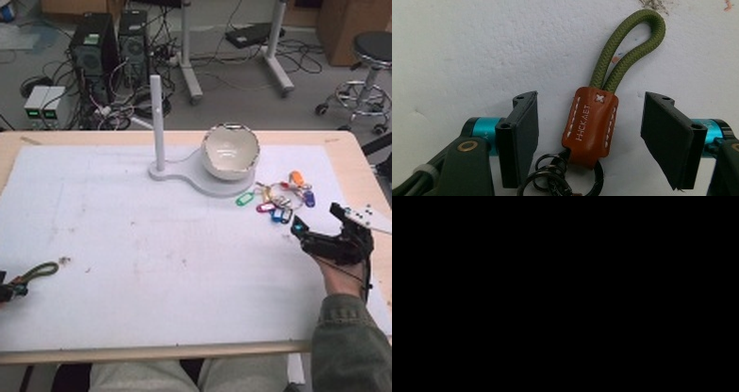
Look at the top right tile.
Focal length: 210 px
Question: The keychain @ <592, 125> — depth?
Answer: 4.0 in.

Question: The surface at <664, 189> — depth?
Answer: 4.4 in.

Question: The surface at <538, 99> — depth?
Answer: 4.6 in.

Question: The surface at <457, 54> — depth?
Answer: 4.7 in.

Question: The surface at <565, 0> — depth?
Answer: 5.2 in.

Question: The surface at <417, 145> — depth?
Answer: 4.2 in.

